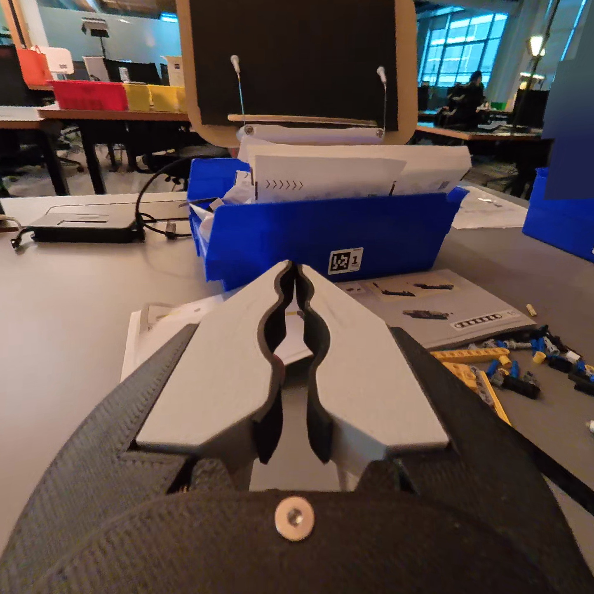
Camera-to-spot at pixel (x=408, y=326) range?
Answer:
about 0.309 m
Give me the range from the camera to the instruction booklet located at (x=440, y=304).
Answer:
about 0.348 m
What's the 3D distance the instruction booklet located at (x=440, y=304) to the spot at pixel (x=190, y=151)?
Answer:
about 2.339 m
How much distance separates the camera from the spot at pixel (x=275, y=40)?
Answer:
about 0.437 m
Determine whether the spot at pixel (x=414, y=238) is located at a distance greater than 0.2 m from the camera. Answer yes or no.
Answer:
yes
How far from the camera would you say the spot at pixel (x=517, y=154) is?
Answer:
about 2.424 m
